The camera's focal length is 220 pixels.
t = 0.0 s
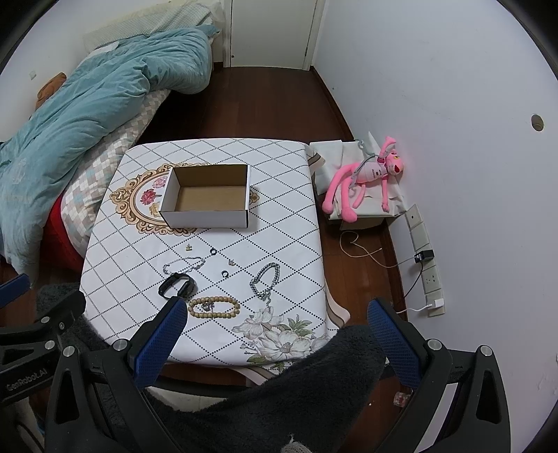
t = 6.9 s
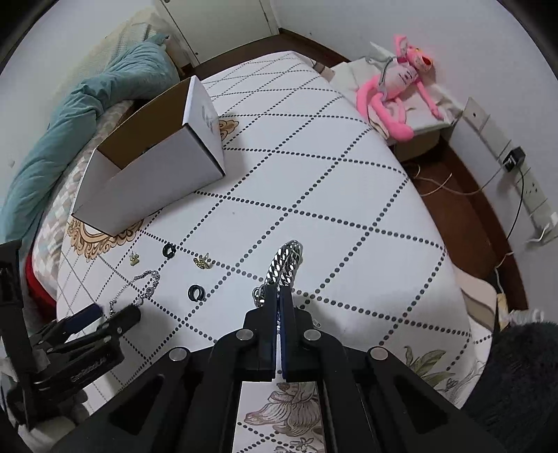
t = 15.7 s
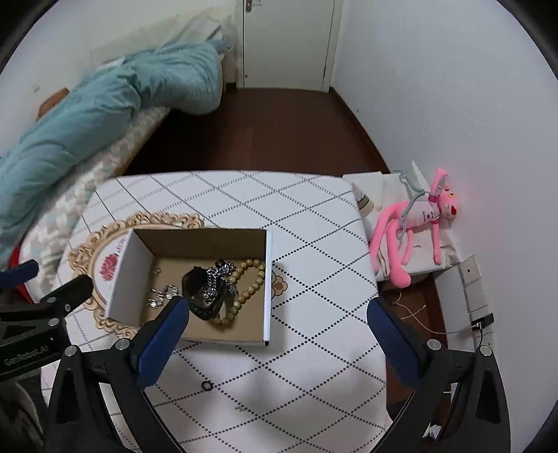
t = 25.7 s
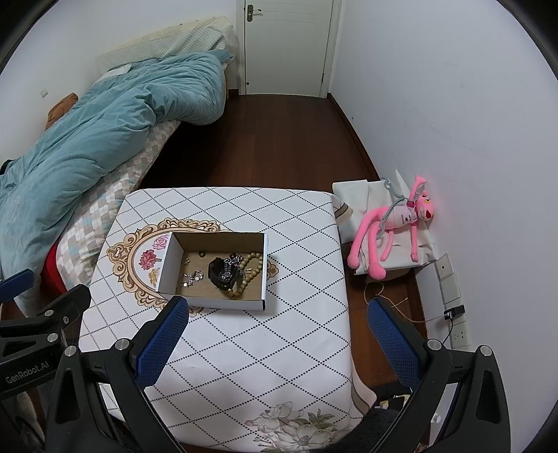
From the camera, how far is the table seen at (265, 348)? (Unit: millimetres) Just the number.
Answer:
330
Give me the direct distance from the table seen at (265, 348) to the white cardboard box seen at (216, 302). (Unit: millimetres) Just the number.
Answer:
115
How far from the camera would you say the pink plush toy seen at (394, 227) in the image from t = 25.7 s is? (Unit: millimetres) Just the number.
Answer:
757
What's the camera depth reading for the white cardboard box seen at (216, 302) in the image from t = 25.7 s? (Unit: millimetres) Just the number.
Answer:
325
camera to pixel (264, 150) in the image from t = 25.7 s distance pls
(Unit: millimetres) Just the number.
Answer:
1329
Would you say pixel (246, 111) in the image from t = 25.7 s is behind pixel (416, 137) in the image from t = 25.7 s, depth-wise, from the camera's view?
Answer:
yes
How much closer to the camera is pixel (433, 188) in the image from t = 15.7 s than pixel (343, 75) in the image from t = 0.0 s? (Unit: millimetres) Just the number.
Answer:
601
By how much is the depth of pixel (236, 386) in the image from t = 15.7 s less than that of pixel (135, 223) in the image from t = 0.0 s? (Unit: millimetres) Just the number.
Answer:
229
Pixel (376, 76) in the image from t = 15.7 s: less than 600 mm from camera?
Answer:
no
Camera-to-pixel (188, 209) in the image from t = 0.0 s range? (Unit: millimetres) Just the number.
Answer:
459
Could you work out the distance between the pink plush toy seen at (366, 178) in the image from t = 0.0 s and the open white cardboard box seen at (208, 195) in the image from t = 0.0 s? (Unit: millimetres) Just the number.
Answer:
677
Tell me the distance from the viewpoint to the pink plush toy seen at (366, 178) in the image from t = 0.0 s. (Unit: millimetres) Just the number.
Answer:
848
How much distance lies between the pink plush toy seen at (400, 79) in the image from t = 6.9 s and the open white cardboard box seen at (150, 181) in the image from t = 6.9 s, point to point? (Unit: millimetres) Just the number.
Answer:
706
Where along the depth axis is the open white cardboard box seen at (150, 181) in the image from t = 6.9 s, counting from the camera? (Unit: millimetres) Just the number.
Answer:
170
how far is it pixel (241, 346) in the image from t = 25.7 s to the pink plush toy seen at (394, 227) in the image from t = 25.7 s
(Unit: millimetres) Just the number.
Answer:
711
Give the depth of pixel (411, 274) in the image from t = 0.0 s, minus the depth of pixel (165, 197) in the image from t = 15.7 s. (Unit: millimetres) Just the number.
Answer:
413
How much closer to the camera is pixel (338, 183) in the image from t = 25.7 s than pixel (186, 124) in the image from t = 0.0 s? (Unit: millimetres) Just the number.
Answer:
344
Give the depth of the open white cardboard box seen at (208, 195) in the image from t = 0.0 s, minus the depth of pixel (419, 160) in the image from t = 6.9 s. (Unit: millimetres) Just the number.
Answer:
-126
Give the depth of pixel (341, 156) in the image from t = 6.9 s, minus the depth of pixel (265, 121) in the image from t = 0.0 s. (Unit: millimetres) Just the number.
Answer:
-1137
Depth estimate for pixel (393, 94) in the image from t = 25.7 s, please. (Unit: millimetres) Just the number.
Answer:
808
